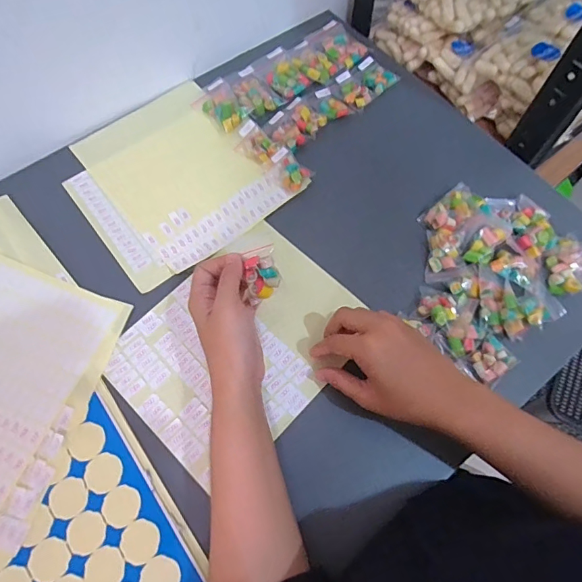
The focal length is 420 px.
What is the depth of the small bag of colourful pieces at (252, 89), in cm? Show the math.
Edges: (234, 73), (271, 113)
Real span ≈ 6.3 cm
Span in the image = √((271 − 234)² + (113 − 73)²) = 54 px
Distance from the camera = focal length × real span ÷ span in the image = 420 × 6.3 ÷ 54 = 49.0 cm
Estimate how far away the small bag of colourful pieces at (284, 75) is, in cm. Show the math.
Edges: (269, 53), (299, 95)
Real span ≈ 6.0 cm
Span in the image = √((299 − 269)² + (95 − 53)²) = 52 px
Distance from the camera = focal length × real span ÷ span in the image = 420 × 6.0 ÷ 52 = 48.5 cm
